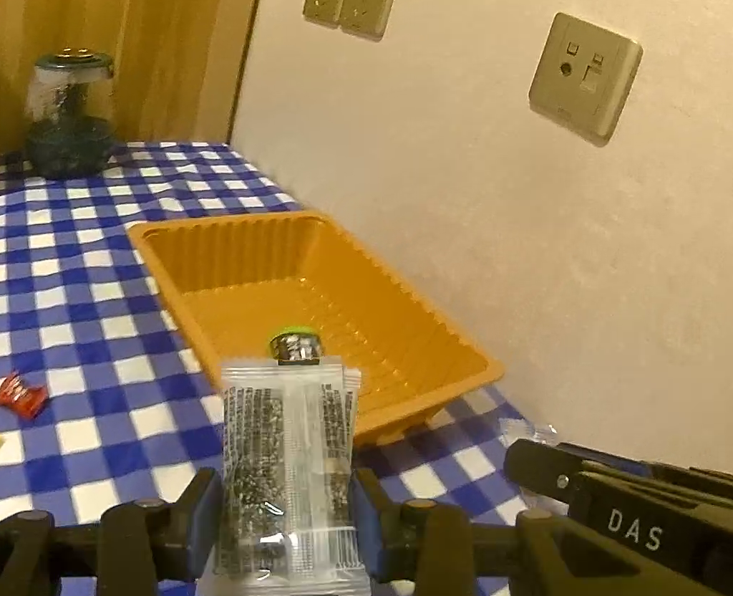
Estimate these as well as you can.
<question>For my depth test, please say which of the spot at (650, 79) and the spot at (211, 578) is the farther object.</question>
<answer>spot at (650, 79)</answer>
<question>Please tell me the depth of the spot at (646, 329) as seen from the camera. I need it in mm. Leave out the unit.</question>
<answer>382</answer>
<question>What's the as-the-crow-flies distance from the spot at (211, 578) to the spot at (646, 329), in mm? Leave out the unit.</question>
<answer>372</answer>
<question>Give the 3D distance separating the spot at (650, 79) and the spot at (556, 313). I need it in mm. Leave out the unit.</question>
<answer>215</answer>
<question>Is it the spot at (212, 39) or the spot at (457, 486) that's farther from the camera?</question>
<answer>spot at (212, 39)</answer>
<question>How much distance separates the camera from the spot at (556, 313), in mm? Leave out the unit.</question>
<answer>448</answer>
